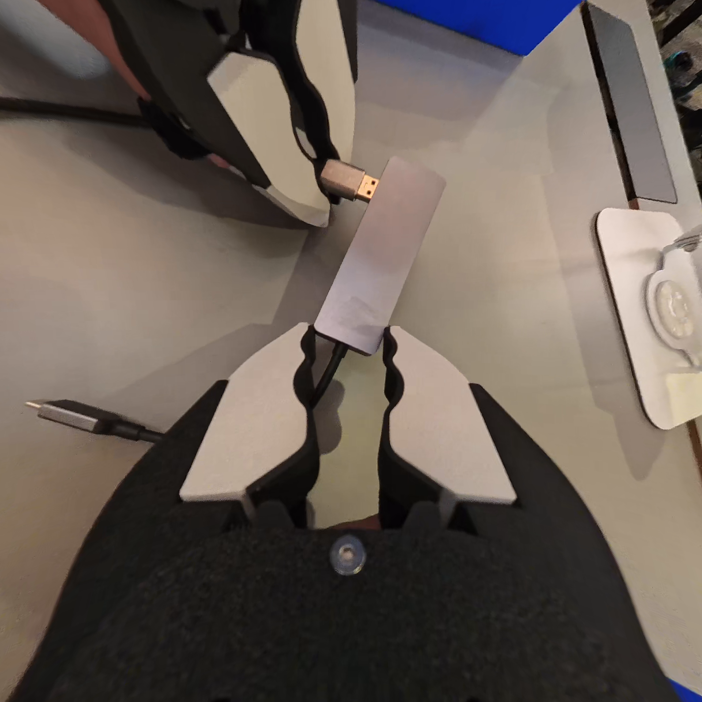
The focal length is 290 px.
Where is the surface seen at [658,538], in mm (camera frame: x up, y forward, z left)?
(-164, 258, -270)

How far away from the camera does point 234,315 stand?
16.0cm

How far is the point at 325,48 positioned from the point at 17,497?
220mm

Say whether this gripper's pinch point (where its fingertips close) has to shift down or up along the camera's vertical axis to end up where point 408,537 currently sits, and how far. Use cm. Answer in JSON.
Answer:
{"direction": "down", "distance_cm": 4.2}

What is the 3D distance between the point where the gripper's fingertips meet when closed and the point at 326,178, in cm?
7.9

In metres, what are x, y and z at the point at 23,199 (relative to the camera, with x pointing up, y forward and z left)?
(0.069, 0.134, 0.149)

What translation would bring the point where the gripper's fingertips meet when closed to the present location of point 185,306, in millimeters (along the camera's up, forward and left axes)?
(13, 9, 85)

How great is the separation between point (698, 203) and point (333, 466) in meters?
0.582

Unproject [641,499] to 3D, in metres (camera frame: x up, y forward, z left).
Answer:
(-0.130, 0.258, -0.254)

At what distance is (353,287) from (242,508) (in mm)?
102

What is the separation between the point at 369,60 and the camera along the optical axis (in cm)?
22.1

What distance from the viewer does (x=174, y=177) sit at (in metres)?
0.159

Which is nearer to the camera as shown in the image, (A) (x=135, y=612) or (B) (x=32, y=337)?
(A) (x=135, y=612)

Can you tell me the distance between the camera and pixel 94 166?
0.479 feet

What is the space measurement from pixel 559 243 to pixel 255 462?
0.322 m

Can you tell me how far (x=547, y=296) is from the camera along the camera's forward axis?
0.255 m

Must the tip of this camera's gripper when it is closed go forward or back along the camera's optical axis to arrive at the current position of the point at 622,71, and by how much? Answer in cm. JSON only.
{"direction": "forward", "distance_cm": 22.4}

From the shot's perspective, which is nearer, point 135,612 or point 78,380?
point 135,612

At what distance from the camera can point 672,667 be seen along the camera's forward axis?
239 millimetres

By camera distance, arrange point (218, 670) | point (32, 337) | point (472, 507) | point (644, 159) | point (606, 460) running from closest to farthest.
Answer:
point (218, 670)
point (472, 507)
point (32, 337)
point (606, 460)
point (644, 159)

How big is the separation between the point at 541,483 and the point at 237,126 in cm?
14.5

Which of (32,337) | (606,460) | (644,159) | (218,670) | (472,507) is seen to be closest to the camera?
(218,670)

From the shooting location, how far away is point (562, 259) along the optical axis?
27.0 cm

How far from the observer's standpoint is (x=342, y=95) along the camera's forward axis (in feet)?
0.446

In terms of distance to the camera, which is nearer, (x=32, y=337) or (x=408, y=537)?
(x=408, y=537)

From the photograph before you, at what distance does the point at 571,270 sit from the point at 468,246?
12.0cm

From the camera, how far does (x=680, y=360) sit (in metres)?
0.310
